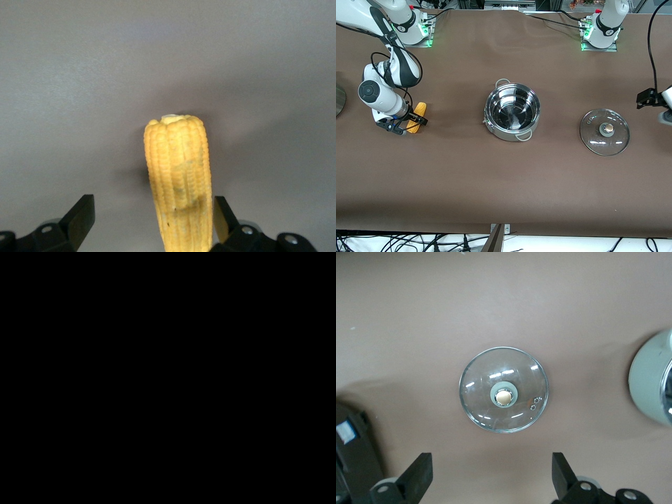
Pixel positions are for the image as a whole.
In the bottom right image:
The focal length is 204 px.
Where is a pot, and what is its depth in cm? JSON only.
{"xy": [650, 380], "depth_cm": 43.7}
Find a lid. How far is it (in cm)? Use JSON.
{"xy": [504, 389], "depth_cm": 51.4}
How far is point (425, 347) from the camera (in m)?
0.529
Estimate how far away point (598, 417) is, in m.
0.563
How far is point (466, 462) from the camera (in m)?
0.596
